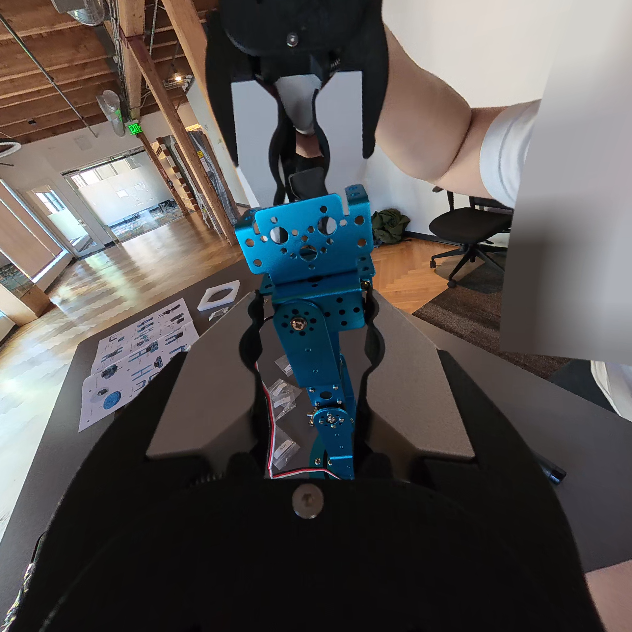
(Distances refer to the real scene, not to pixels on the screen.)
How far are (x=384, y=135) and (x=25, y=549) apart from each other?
0.732 metres

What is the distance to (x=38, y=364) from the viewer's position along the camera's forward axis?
3.401 metres

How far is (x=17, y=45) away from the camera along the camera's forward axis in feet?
12.323

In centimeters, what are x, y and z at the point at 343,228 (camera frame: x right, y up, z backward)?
(1.2, 3.7, -11.2)

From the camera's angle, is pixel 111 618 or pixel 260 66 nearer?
pixel 111 618

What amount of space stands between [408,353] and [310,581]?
0.066 metres

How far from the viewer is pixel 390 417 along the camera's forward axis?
0.228 ft

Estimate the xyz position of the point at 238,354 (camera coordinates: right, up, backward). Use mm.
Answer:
(-27, -13, -91)

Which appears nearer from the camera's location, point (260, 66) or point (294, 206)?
point (294, 206)

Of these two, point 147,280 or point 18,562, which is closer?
point 18,562

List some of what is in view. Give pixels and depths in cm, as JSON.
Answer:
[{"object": "blue metal bracket assembly", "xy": [307, 246], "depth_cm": 12.0}]

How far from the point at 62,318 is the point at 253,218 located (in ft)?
20.630

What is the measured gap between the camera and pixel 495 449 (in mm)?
62

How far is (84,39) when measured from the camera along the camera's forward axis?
3.998m

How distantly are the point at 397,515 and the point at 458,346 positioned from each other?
0.448 m

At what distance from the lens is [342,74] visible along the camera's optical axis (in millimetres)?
136

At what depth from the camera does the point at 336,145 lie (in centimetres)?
14.3

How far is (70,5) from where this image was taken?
228.2cm
